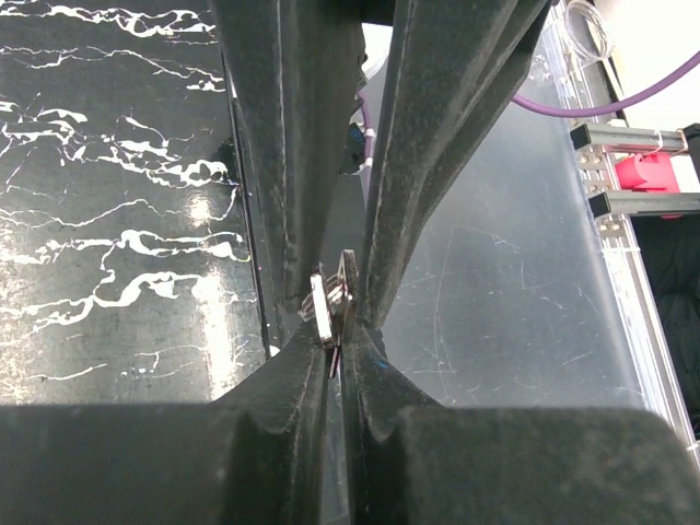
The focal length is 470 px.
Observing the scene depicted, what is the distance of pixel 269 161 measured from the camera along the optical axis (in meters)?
0.088

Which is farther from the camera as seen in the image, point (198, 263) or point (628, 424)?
point (198, 263)

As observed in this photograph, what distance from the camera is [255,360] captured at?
1.378ft

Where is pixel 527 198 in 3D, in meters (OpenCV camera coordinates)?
(0.237, -0.085, 0.636)

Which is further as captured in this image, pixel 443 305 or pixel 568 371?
pixel 568 371

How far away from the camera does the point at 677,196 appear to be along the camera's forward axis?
2.504ft

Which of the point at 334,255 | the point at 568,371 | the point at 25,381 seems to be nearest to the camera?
the point at 25,381

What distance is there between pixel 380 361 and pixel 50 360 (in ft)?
1.133

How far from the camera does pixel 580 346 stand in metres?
0.610

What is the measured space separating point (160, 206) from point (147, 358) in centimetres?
13.3

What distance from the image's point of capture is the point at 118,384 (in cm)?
36.7

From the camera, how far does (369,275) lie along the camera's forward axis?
0.324 ft

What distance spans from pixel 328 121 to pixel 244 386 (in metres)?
0.057

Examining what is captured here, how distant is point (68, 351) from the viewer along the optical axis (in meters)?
0.357

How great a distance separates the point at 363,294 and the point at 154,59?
44.3 cm

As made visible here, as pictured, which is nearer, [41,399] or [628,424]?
[628,424]

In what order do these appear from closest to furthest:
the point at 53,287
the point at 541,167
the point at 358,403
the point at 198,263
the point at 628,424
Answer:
the point at 628,424, the point at 358,403, the point at 53,287, the point at 198,263, the point at 541,167

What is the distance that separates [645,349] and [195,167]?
644 millimetres

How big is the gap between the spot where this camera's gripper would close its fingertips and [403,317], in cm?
35.8

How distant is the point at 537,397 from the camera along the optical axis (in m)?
0.557

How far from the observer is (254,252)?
1.468 ft

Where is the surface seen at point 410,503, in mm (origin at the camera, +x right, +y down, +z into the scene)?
(4, 17, 34)

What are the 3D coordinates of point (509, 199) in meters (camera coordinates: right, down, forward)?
(0.207, -0.082, 0.619)

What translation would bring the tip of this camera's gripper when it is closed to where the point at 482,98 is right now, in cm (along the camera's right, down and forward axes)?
(3.7, -5.8, -3.5)

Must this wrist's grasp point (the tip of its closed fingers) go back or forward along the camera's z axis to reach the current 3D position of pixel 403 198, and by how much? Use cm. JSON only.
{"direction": "back", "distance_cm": 6.3}

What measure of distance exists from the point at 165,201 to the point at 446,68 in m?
0.390

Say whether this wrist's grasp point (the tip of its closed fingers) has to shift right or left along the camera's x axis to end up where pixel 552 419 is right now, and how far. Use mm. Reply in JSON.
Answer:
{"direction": "right", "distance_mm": 20}
